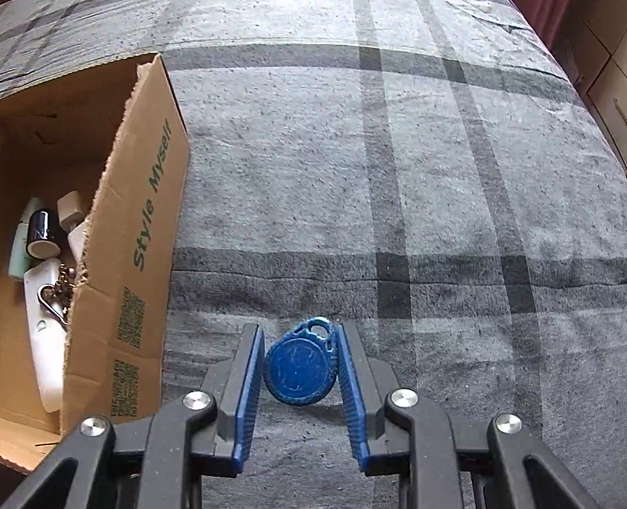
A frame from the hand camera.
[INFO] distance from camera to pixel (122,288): 0.181 m
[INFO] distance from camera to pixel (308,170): 0.314 m
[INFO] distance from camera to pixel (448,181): 0.315 m
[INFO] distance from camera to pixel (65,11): 0.480 m
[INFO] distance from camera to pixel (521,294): 0.264 m
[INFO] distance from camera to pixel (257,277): 0.270 m
